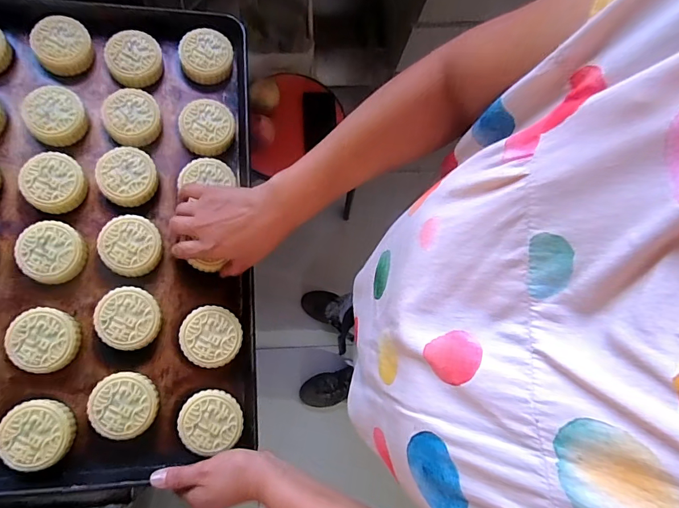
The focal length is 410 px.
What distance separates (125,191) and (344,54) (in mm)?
1187

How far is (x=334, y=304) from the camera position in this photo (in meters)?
1.267

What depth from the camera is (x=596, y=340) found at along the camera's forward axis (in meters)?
0.209

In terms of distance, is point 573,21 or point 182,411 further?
point 182,411

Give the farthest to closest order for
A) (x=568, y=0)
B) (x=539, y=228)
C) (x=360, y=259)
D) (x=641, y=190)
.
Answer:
1. (x=360, y=259)
2. (x=568, y=0)
3. (x=539, y=228)
4. (x=641, y=190)

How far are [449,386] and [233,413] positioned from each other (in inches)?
11.38

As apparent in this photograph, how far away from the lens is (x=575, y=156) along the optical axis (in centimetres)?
22.1

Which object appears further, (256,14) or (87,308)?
(256,14)

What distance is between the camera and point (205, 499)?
1.270 ft

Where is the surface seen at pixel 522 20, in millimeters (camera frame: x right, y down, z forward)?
(125, -162, 321)

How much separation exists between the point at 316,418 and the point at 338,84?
1.163m

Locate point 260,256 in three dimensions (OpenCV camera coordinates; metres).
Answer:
(-0.091, 0.004, 0.451)

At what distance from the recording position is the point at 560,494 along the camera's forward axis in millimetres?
185

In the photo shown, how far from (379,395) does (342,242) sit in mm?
1023

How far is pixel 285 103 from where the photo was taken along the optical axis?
38.88 inches

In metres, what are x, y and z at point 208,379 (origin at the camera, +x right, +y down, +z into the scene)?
(-0.159, 0.152, 0.468)

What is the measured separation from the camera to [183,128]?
1.716 feet

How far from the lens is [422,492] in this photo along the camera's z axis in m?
0.254

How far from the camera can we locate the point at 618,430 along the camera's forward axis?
17.9 centimetres

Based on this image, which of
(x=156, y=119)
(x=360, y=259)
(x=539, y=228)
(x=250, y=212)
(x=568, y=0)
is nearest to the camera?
(x=539, y=228)

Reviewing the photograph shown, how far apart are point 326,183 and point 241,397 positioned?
0.269 metres

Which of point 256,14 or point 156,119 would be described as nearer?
point 156,119

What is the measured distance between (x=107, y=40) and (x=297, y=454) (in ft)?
3.670
